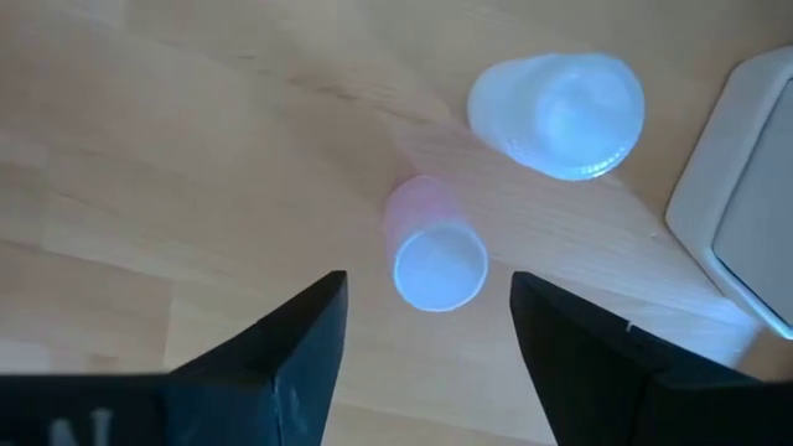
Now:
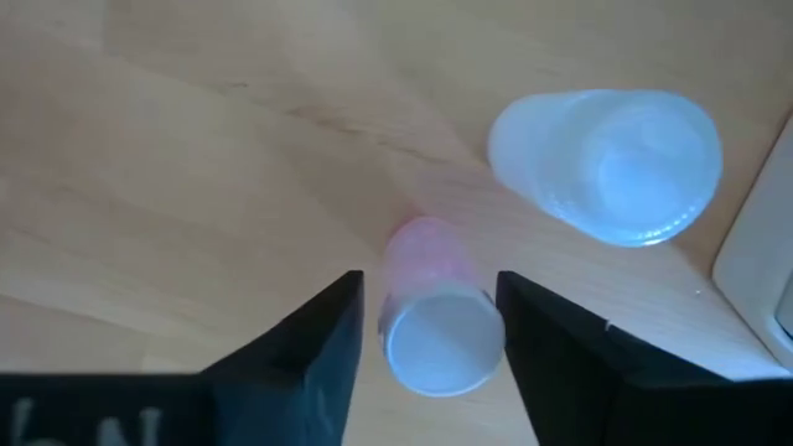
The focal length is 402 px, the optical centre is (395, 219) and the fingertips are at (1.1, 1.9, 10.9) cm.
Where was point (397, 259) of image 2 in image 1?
[396, 211]
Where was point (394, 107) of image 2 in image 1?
[385, 75]
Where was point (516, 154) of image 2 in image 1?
[488, 112]
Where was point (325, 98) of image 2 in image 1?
[324, 69]
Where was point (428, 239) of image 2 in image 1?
[423, 195]
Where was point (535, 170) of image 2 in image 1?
[502, 123]
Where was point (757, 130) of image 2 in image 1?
[703, 86]
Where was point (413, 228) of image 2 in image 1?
[409, 186]
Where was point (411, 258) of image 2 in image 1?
[410, 210]
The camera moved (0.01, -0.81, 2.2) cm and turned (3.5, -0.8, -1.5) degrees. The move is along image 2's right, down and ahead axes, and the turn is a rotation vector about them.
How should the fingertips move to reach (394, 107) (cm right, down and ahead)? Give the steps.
Same point in image 1: (385, 75)
Lens distortion: small
Without the rotation = (385, 75) rotated by (-3.5, 0.8, 1.5) degrees = (394, 102)
Disparity in y = 102 − 107 = -5 px, too small to triangulate
Depth by eye ≈ 13.5 cm
Right of the camera = (x − centre x) × depth / focal length = (394 − 395) × 13.5 / 402 = 0.0 cm
Down from the camera = (y − centre y) × depth / focal length = (107 − 219) × 13.5 / 402 = -3.8 cm
Offset = (right, down, depth) − fingertips = (0.0, -3.8, 13.5) − (1.1, 1.9, 10.9) = (-1.1, -5.7, 2.6) cm
Would the fingertips close on that exact spot? no
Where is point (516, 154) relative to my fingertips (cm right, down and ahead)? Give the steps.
Same point in image 1: (488, 112)
Lens distortion: small
Without the rotation = (488, 112) rotated by (-3.5, 0.8, 1.5) degrees = (495, 140)
Disparity in x = 495 − 516 = -21 px
Pixels from centre = 495 − 395 = 100 px
Depth = (focal length × move right − pixels from centre × move ahead) / disparity = (402 × 0.01 − 100 × 2.2) / (-21) = (4.02 − 220) / (-21) = -215.98 / (-21) = 10.3 cm
Right of the camera = (x − centre x) × depth / focal length = (516 − 395) × 10.3 / 402 = 3.1 cm
Down from the camera = (y − centre y) × depth / focal length = (154 − 219) × 10.3 / 402 = -1.7 cm
Offset = (right, down, depth) − fingertips = (3.1, -1.7, 10.3) − (1.1, 1.9, 10.9) = (2.0, -3.6, -0.6) cm
Would the fingertips close on that exact spot? no
